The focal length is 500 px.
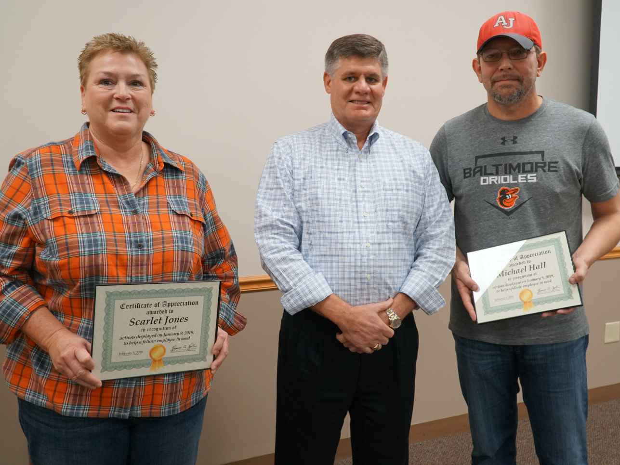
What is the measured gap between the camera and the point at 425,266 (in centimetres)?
156

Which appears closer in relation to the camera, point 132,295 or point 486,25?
point 132,295

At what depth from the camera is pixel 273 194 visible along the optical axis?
155 cm

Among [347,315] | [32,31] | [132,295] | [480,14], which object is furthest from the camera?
[480,14]

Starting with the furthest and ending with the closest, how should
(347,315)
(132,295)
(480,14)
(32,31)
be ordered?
(480,14)
(32,31)
(347,315)
(132,295)

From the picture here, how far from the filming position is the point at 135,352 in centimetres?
125

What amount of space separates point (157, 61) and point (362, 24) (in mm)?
980

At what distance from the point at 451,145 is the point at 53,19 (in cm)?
154

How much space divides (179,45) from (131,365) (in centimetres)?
135

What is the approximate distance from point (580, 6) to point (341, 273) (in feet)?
7.76

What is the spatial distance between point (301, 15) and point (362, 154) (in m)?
0.95

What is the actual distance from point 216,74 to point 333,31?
0.60 meters

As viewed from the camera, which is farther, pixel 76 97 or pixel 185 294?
pixel 76 97

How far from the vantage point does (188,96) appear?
2.07 metres

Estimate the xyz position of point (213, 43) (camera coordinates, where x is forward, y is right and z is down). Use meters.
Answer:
(2.08, -0.40, -0.79)

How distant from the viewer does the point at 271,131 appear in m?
2.23

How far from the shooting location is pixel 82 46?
190 cm

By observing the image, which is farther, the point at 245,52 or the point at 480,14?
the point at 480,14

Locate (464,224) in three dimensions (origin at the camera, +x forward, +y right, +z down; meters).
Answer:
(1.72, 0.53, -0.03)

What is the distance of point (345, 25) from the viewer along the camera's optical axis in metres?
2.32

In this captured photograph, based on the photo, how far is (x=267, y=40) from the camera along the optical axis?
2.17m

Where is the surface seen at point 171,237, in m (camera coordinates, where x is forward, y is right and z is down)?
(1.34, -0.37, 0.01)

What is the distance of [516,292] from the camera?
1.53 m
